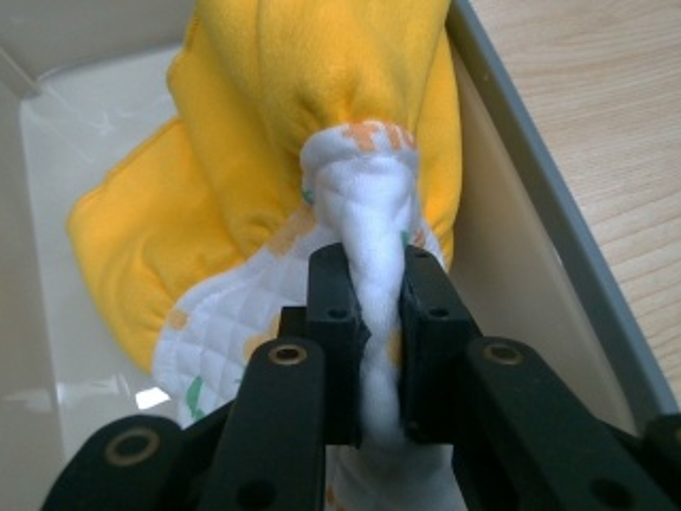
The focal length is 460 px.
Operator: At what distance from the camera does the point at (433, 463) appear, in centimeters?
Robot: approximately 8.1 cm
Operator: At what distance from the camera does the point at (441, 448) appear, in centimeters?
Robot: approximately 8.2 cm
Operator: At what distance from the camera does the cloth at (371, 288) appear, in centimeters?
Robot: approximately 8.3 cm
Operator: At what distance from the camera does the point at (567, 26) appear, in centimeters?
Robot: approximately 26.2 cm
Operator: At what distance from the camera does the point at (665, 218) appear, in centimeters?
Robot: approximately 22.8 cm
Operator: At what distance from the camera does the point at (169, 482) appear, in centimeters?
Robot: approximately 5.2 cm
